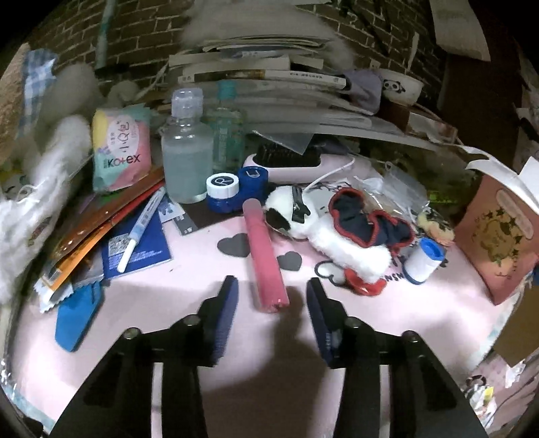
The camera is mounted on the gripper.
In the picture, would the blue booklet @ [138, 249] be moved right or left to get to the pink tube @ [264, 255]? right
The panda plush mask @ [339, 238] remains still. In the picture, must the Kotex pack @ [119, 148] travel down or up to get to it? down
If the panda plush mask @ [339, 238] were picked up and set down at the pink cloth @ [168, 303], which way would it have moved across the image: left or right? left
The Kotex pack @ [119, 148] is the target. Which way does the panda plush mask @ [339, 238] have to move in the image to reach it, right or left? left
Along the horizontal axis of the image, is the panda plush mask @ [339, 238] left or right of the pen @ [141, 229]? right
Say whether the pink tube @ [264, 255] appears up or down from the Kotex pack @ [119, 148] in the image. down
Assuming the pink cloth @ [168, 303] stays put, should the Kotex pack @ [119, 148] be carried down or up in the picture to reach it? down
